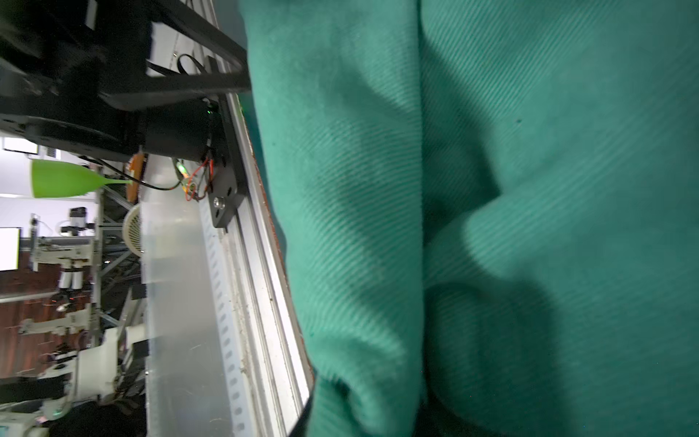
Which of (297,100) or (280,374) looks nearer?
(297,100)

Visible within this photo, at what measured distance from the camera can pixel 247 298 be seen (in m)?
0.221

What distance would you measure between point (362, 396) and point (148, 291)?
25.05 inches

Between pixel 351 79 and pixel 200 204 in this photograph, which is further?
pixel 200 204

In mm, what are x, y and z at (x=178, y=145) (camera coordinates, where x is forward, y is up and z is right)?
(233, 62, -165)

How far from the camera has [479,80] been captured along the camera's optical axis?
0.080 m

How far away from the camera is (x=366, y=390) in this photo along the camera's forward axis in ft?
0.204

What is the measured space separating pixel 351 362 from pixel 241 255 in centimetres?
19.6

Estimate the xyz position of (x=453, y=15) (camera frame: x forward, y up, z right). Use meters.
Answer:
(0.078, 0.060, 0.032)

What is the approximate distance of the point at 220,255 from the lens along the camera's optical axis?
26.4 cm

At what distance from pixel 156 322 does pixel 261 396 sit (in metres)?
0.393

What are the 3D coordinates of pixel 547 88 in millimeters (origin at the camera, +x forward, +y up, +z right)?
(71, 34, 57)

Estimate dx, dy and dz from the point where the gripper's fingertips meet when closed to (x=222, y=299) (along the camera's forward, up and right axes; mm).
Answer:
(161, -32, -136)

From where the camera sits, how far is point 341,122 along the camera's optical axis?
0.075 m

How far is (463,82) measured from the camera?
83mm

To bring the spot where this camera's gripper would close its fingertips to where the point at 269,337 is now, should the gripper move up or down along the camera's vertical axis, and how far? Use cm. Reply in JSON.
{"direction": "down", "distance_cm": 4.0}

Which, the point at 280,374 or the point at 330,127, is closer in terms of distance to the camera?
the point at 330,127

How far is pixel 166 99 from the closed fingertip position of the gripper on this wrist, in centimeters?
14.7

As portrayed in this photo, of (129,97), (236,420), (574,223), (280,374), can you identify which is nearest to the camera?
(574,223)

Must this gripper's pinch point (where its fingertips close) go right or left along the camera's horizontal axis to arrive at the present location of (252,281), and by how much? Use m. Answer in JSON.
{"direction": "left", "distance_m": 0.089}

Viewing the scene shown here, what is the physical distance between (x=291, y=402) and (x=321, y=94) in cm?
18.5

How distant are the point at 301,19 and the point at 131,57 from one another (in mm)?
94

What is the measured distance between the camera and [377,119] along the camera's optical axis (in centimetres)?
7.6

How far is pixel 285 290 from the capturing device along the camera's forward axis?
0.605 feet

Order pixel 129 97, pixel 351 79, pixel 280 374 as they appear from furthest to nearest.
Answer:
pixel 280 374, pixel 129 97, pixel 351 79

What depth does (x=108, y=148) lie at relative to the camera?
0.186 m

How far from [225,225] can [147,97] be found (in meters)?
0.151
